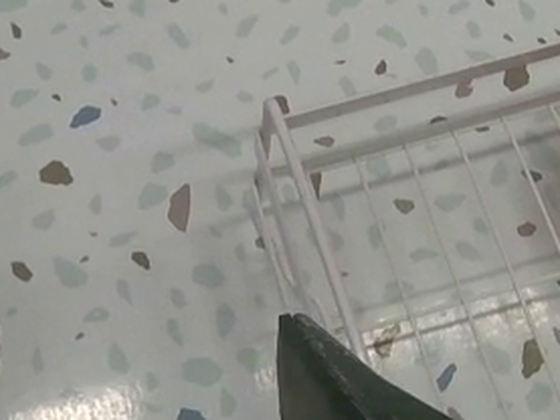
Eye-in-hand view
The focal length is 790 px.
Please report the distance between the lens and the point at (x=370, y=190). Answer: 445 millimetres.
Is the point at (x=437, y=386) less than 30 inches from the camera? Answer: Yep.
